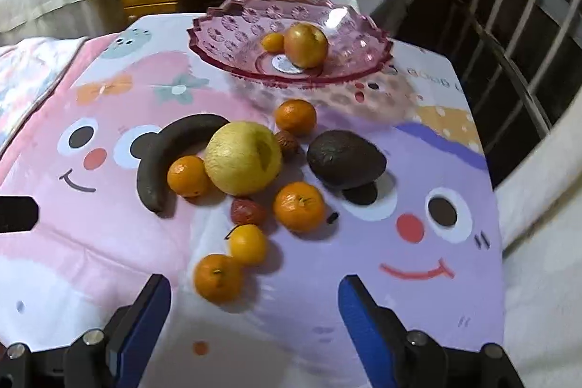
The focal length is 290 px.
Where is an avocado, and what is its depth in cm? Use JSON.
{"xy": [344, 161], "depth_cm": 24.4}
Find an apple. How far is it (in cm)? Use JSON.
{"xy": [307, 43], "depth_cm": 34.0}
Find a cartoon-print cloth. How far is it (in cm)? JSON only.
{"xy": [423, 246], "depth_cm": 24.8}
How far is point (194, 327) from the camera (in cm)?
22.2
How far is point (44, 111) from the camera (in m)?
0.571
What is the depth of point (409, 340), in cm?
6.8
